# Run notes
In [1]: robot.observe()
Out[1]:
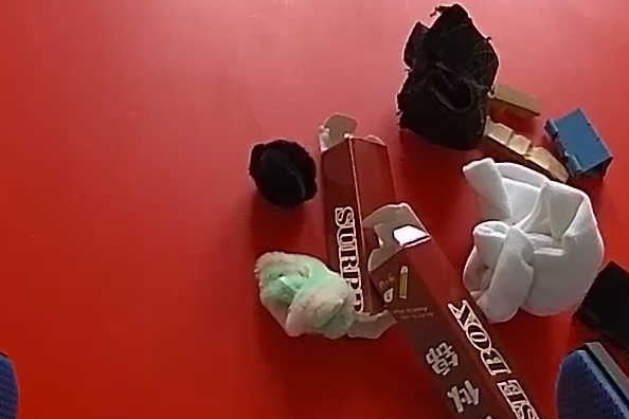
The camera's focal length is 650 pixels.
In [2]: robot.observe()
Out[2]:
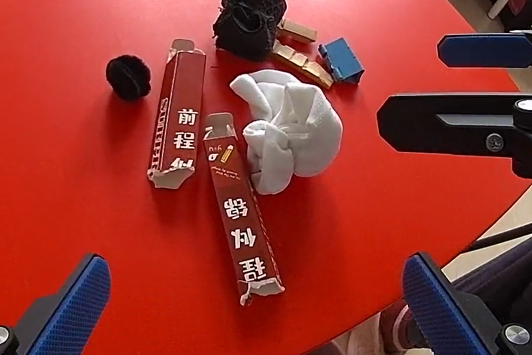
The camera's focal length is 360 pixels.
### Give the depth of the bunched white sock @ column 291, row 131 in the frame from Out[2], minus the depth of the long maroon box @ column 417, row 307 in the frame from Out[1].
-44 mm

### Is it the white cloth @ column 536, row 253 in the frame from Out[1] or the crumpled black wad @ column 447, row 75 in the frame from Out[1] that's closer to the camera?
the white cloth

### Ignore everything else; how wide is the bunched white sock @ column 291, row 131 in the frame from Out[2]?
43 mm

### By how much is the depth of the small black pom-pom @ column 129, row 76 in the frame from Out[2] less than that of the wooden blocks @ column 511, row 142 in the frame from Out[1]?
105 mm

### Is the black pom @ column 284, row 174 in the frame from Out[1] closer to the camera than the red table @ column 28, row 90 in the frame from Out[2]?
nope

